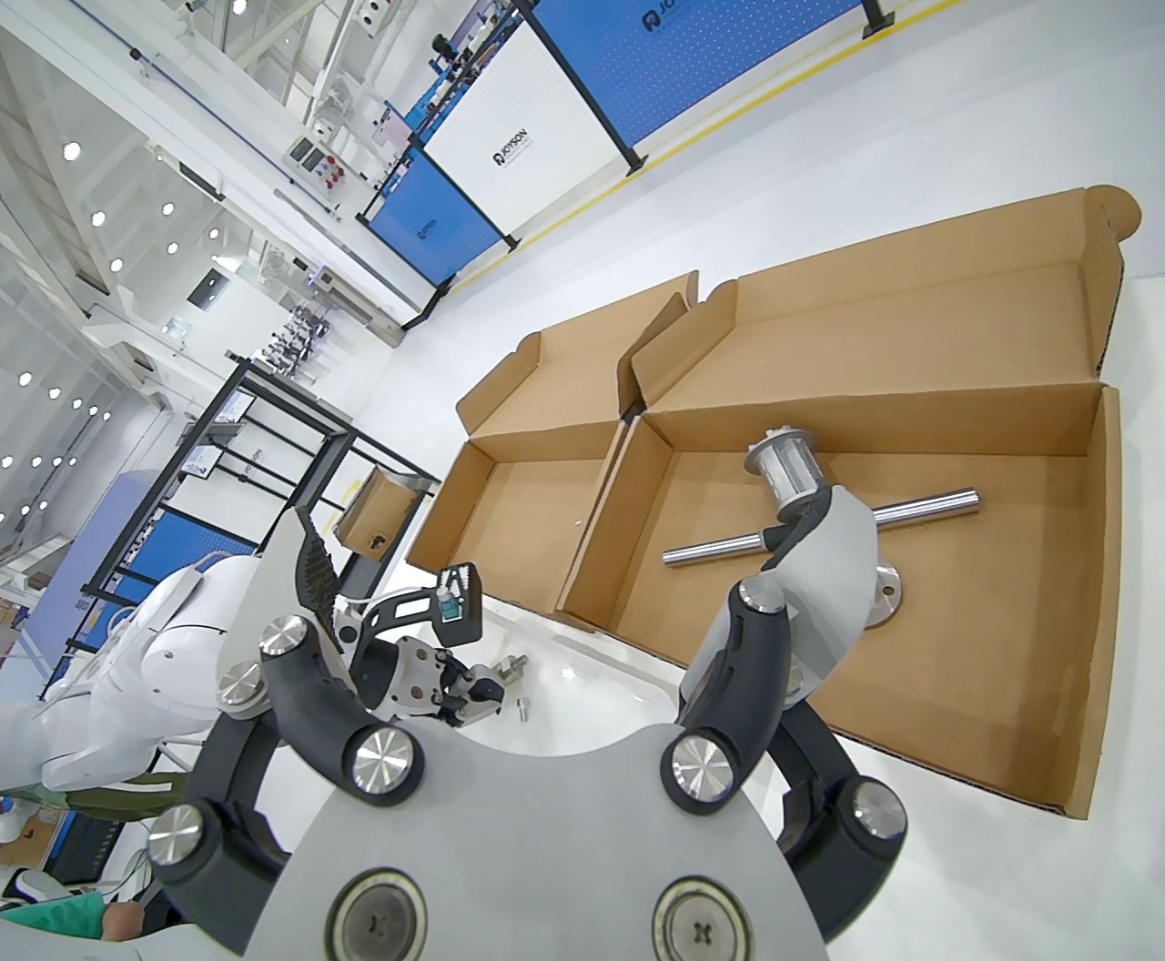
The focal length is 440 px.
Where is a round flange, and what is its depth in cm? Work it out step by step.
Position in the image: (887, 595)
Endpoints: (881, 622), (892, 564)
Apparent span = sqrt((892 - 881)^2 + (622 - 564)^2) = 59 px
True span ≈ 4.0 cm
Distance from the camera = focal length * true span / apparent span = 440 * 4.0 / 59 = 29.8 cm
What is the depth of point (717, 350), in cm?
50.0
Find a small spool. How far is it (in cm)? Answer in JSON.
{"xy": [783, 459], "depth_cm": 34.5}
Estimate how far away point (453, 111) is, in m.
2.92
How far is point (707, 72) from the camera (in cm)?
234.9
